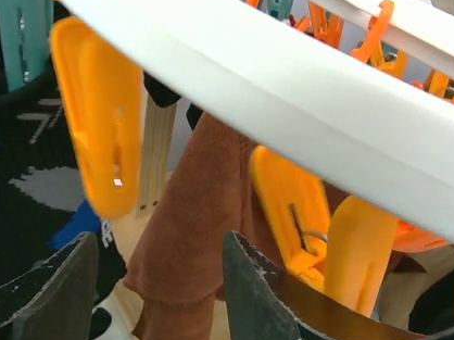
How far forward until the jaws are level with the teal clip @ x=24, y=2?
56 millimeters
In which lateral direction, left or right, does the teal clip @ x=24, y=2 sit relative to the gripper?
Left
